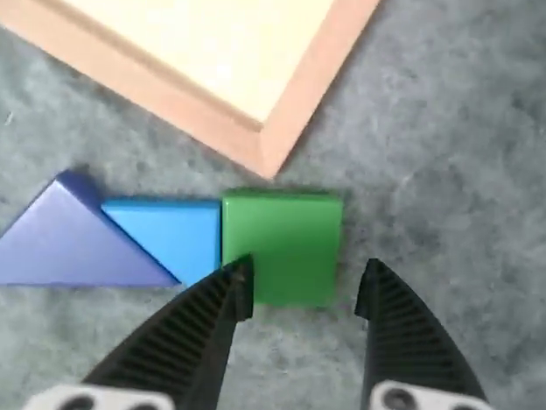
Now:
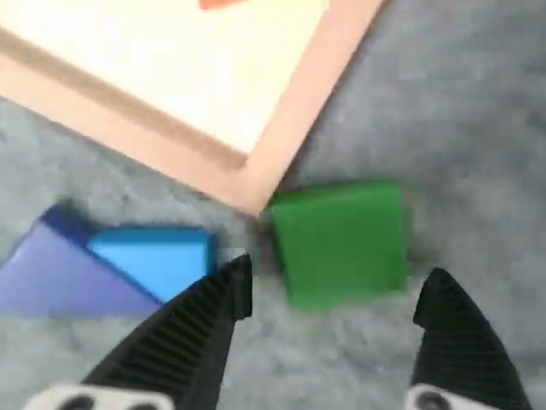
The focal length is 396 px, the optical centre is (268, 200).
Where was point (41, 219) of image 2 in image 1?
[55, 178]
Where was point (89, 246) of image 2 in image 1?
[103, 207]
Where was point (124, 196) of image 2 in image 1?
[140, 164]
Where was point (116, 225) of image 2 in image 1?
[131, 194]
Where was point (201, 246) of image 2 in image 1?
[215, 212]
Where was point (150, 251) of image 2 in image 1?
[164, 216]
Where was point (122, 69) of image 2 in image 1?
[154, 34]
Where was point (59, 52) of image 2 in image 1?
[97, 14]
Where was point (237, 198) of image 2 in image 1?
[256, 160]
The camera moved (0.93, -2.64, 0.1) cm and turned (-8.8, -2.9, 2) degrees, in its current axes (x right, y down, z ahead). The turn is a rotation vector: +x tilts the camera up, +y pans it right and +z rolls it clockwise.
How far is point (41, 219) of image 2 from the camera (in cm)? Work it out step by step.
Same point in image 1: (55, 178)
Lens distortion: small
Without the rotation = (55, 178) rotated by (8.8, 2.9, -2) degrees = (75, 124)
Parallax in y = 124 - 219 = -95 px
Pixels from centre = 124 - 200 = -76 px
Depth = (focal length * move down - pixels from centre * move ahead) / parallax = (396 * (-2.64) - (-76) * 0.1) / (-95) = (-1045.44 - (-7.6)) / (-95) = -1037.84 / (-95) = 10.9 cm
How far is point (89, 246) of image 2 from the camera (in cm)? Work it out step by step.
Same point in image 1: (103, 207)
Lens distortion: small
Without the rotation = (103, 207) rotated by (8.8, 2.9, -2) degrees = (124, 152)
Parallax in y = 152 - 246 = -94 px
Pixels from centre = 152 - 200 = -48 px
Depth = (focal length * move down - pixels from centre * move ahead) / parallax = (396 * (-2.64) - (-48) * 0.1) / (-94) = (-1045.44 - (-4.8)) / (-94) = -1040.64 / (-94) = 11.1 cm
